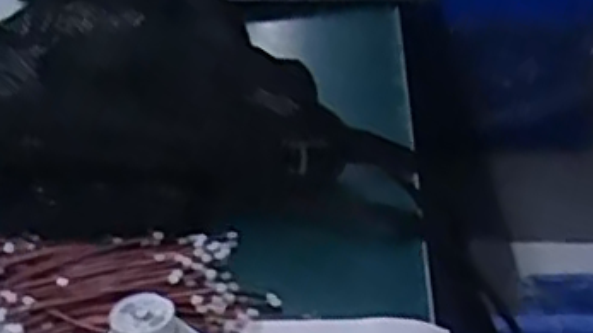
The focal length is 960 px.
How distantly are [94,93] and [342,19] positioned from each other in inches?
11.87

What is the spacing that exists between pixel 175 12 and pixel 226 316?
174 mm

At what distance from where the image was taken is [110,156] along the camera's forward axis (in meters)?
0.55

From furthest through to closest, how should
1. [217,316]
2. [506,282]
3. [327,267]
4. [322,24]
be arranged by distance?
[506,282] → [322,24] → [327,267] → [217,316]

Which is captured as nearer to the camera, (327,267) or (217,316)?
(217,316)

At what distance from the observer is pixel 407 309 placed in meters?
0.49

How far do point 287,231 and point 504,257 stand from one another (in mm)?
1337

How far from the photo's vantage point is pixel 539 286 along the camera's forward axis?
122.2 cm

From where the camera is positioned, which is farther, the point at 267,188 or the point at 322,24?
the point at 322,24

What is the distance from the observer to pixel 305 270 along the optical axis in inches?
20.97

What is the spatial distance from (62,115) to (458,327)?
369 millimetres

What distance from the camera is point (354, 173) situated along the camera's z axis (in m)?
0.57

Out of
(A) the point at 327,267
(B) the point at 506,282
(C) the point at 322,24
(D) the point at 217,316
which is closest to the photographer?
(D) the point at 217,316

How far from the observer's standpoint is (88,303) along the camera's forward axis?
476 mm

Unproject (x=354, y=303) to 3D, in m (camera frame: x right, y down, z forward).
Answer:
(0.031, 0.074, 0.521)

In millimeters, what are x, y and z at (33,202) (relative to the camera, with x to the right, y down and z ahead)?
(-152, 21, 563)

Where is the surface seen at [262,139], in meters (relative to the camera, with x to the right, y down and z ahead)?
(-0.019, -0.015, 0.543)

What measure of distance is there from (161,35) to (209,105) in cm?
4.6

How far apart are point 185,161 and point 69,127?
0.07 metres

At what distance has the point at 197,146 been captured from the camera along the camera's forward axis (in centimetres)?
54.0

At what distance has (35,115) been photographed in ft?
1.79

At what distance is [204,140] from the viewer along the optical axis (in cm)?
54.0

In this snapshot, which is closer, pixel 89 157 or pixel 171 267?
pixel 171 267
